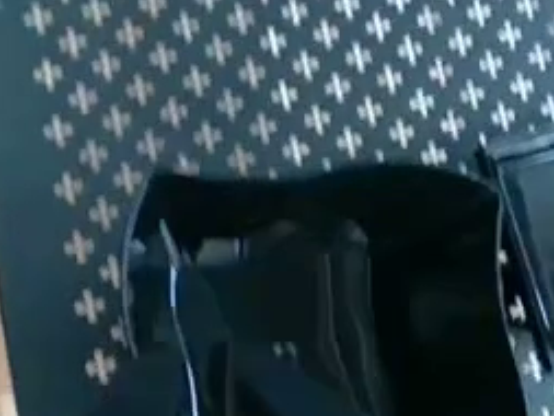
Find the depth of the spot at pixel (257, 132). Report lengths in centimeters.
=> 20.5
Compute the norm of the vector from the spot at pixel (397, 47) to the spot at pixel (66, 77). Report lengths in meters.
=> 0.097
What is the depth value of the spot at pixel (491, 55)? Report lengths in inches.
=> 9.1
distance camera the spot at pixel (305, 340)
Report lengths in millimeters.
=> 172
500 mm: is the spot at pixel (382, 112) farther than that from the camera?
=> No.
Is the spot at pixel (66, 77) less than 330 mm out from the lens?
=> Yes.
